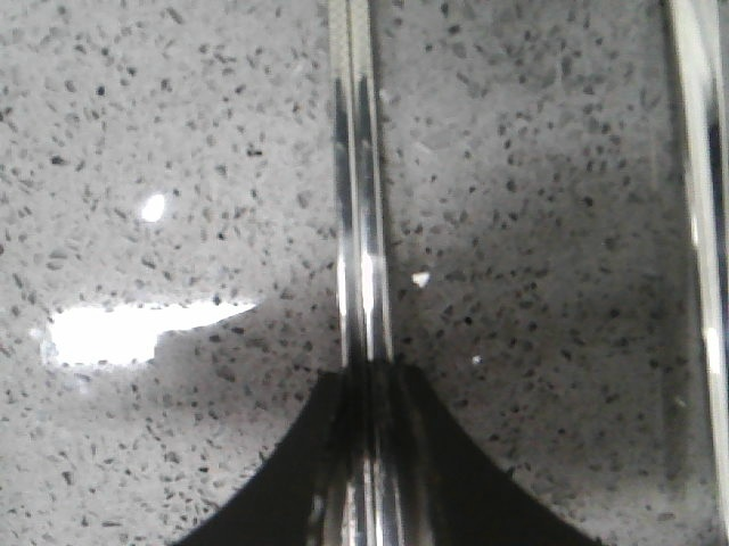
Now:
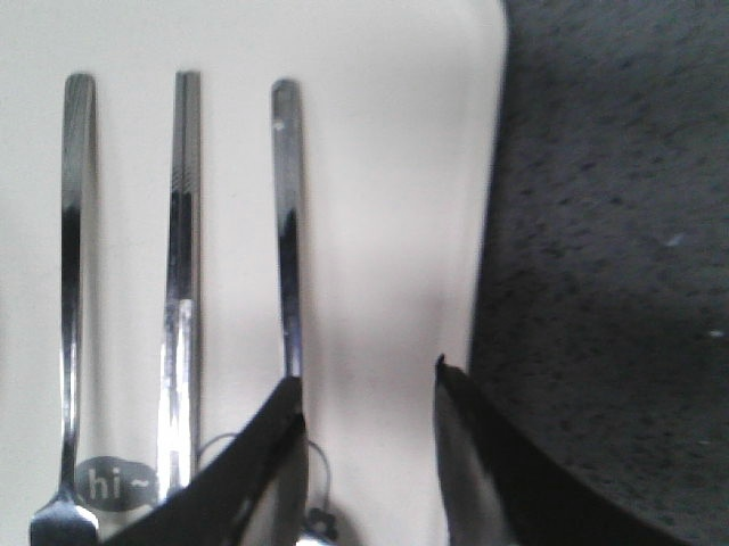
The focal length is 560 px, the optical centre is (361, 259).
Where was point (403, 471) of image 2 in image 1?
out of view
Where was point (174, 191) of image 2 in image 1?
out of view
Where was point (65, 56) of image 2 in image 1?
out of view
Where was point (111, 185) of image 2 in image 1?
out of view
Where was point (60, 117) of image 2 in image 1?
out of view
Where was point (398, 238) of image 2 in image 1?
out of view
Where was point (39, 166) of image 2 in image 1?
out of view
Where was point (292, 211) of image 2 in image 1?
out of view
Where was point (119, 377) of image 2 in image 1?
out of view
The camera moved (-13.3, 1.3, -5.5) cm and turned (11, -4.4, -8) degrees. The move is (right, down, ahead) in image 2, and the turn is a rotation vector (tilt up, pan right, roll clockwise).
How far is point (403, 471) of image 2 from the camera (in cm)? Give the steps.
Same point in image 1: out of view, so can't triangulate
Depth ≈ 18.2 cm
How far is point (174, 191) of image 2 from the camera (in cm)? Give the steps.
Same point in image 1: out of view, so can't triangulate
Depth ≈ 19.0 cm
